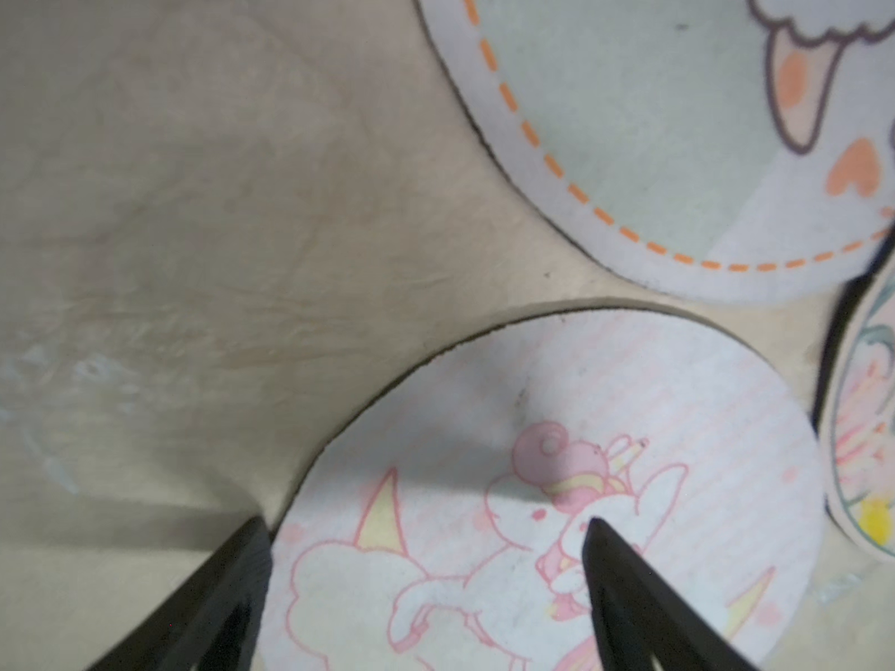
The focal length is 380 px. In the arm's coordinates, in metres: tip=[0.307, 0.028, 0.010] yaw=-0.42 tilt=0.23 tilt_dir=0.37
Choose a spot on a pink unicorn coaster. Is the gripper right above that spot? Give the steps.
Pink unicorn coaster: at (556, 453)
Spot straight below the gripper: (445, 541)
Offset right in the picture ≈ 0.025 m
Offset up in the picture ≈ 0.024 m
Picture right, in the arm's axes = (cos(yaw), sin(yaw)) = (cos(-0.42), sin(-0.42)) = (0.913, -0.408)
Picture up, in the arm's axes = (-sin(yaw), cos(yaw)) = (0.408, 0.913)
Move = offset right · picture right + offset up · picture up = 0.025 · (0.913, -0.408) + 0.024 · (0.408, 0.913) = (0.033, 0.012) m
Goal = tip + move = (0.307, 0.028) + (0.033, 0.012) = (0.340, 0.040) m
Length of the move = √(0.033² + 0.012²) = 0.035 m
Lined up (within 0.02 m)? 0.035 ≥ 0.02, so no
